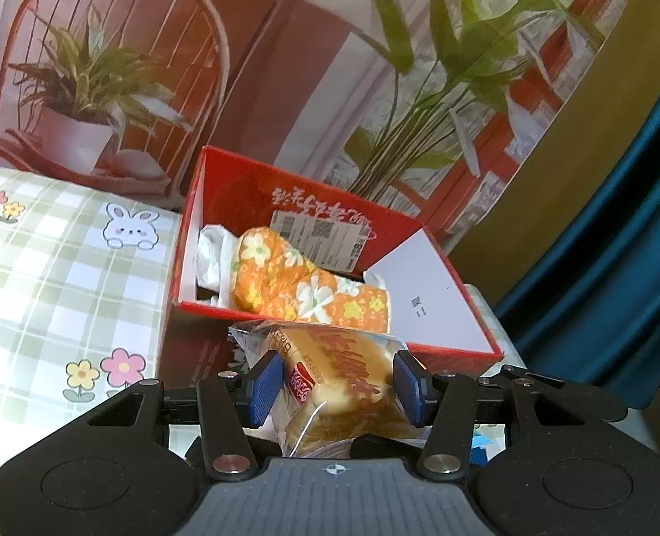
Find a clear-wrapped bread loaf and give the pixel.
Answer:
(344, 371)

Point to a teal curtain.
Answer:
(655,189)

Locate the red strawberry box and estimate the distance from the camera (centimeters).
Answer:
[439, 280], 42.1 centimeters

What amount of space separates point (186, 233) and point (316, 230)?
0.223 meters

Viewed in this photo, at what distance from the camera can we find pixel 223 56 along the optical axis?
39.8cm

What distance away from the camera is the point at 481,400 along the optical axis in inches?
3.59

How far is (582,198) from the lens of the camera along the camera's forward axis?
2.204 ft

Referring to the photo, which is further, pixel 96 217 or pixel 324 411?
pixel 96 217

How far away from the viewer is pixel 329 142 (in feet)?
1.778

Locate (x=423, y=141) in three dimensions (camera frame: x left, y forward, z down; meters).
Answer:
(-0.155, 0.556, -0.211)

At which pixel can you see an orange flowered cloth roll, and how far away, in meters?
(310, 288), 0.380 meters

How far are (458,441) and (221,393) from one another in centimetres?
6.0

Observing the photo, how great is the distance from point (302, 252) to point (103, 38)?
420 millimetres

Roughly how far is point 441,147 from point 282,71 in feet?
0.969

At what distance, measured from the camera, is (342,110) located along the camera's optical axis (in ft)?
1.641

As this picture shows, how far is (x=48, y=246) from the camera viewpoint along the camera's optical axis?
11.77 inches

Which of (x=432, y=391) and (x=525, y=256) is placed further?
(x=525, y=256)

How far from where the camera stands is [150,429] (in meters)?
0.067

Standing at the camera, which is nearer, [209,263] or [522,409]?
[522,409]

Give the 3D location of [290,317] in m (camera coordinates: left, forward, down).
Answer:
(0.039, 0.352, 0.049)

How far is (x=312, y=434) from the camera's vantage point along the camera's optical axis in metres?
0.133

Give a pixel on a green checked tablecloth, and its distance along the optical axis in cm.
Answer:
[56,285], 27.8 cm
